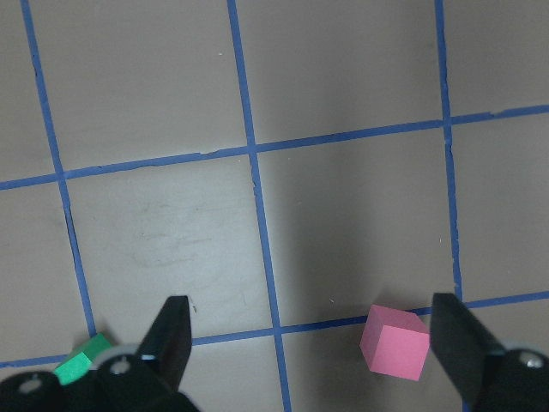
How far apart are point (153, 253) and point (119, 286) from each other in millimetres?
62

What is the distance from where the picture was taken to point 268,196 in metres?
0.50

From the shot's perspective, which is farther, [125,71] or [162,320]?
[125,71]

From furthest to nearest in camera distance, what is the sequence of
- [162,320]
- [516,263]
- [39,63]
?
[516,263] > [39,63] > [162,320]

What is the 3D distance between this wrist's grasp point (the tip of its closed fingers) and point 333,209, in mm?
347

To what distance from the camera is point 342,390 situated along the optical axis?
0.54 metres

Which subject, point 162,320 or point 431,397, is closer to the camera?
point 162,320

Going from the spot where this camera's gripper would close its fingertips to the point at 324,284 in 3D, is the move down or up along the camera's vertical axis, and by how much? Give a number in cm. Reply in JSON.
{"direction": "down", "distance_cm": 6.4}

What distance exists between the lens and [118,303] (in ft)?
1.69

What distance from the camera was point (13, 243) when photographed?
0.50 metres

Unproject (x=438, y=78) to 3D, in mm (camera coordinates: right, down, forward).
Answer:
(188, -151, 479)

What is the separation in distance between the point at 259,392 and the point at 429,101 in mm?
432

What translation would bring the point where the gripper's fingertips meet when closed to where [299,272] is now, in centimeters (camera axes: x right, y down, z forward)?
(1.2, 4.8, 35.3)

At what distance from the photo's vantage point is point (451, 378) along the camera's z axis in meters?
0.13

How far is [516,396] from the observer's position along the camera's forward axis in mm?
81

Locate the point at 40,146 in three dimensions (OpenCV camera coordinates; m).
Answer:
(-0.293, -0.071, 0.486)

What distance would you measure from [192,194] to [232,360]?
226mm

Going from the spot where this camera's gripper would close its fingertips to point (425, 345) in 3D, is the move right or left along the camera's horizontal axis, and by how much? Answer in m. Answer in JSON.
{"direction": "right", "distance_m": 0.153}

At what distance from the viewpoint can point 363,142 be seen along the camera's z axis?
0.49 metres

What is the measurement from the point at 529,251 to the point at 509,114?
175 mm

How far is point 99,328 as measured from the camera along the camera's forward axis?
20.50 inches

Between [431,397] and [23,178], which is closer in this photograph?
[23,178]

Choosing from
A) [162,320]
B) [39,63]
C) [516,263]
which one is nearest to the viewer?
[162,320]

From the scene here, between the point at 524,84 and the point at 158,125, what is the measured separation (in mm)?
444

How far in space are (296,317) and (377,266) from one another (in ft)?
0.40

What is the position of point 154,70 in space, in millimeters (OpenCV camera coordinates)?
(-150, -158, 475)

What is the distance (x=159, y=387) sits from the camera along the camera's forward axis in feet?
0.29
